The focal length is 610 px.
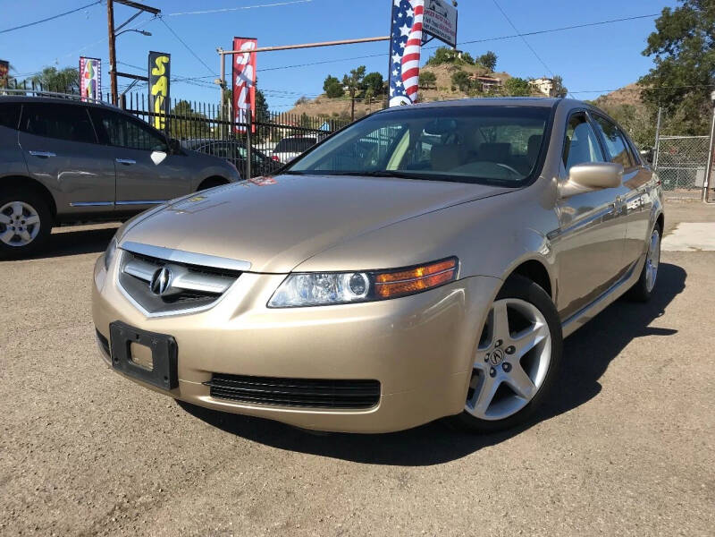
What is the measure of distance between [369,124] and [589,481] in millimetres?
2591

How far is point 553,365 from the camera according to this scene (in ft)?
9.21

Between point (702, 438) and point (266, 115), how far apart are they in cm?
1245

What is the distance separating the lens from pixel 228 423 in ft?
9.11

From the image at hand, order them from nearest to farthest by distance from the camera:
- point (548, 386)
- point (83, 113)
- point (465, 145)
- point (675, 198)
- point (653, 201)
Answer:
point (548, 386) < point (465, 145) < point (653, 201) < point (83, 113) < point (675, 198)

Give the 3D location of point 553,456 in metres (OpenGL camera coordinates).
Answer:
(0.81, -0.77, -2.50)

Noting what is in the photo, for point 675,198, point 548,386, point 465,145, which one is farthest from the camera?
point 675,198

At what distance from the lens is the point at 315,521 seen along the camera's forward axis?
6.79 feet

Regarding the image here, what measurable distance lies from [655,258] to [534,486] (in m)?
3.79

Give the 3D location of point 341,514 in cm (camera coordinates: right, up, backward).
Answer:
(-5, -85, -211)

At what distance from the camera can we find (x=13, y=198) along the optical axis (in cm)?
635

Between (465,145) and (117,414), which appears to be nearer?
(117,414)

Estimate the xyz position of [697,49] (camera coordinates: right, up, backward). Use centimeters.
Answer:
(2208, 1419, -3947)

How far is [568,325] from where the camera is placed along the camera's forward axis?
3215mm

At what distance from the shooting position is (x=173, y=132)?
11.8 m

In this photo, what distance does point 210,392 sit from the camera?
7.34ft

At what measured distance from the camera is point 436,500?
7.18ft

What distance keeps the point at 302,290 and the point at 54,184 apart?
5.55 m

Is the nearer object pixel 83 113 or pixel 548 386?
pixel 548 386

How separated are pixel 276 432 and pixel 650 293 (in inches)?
153

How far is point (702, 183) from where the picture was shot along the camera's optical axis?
1777cm

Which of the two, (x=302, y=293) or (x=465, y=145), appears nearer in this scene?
(x=302, y=293)

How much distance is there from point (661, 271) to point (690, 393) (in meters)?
3.87
